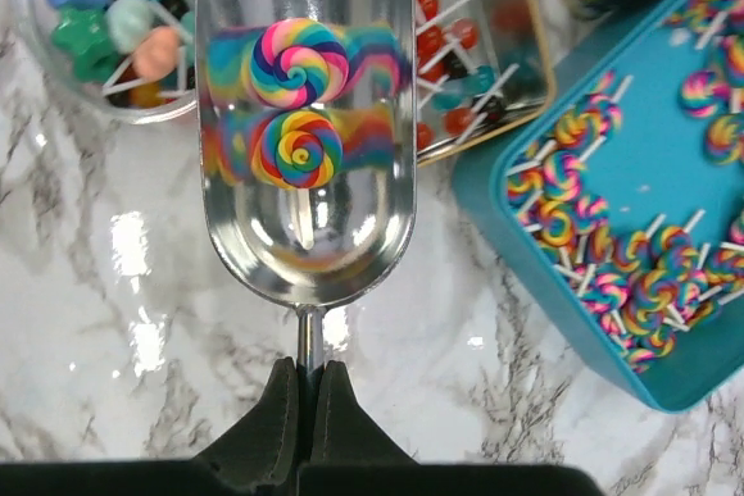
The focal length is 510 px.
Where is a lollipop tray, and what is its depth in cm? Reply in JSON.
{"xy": [651, 169], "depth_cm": 29.4}
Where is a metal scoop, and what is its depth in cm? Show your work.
Pixel: (305, 249)
Endpoints: (205, 210), (414, 210)
Size in pixels = 414 - 205 = 209 px
Real size ≈ 5.1 cm
Depth = focal length × real size / size in pixels = 510 × 5.1 / 209 = 12.4 cm
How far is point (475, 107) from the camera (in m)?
0.258
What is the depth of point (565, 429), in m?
0.341
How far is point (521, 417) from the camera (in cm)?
33.3
